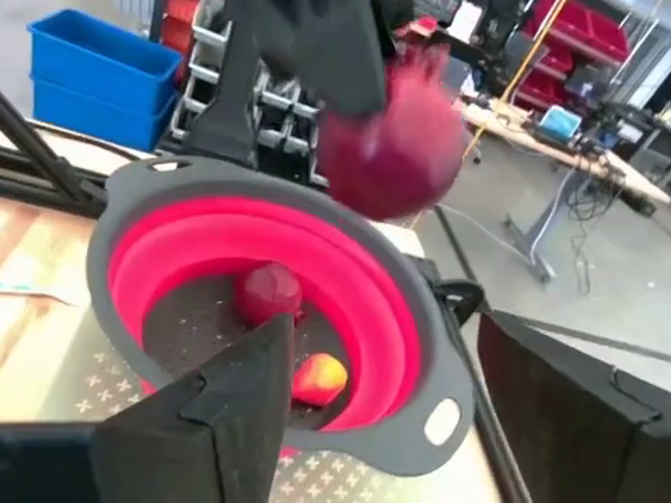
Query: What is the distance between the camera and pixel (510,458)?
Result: approximately 0.493 meters
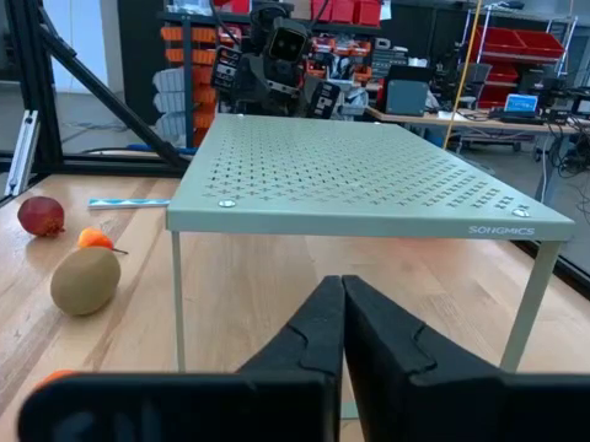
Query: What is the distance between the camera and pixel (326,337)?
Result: approximately 0.068 meters
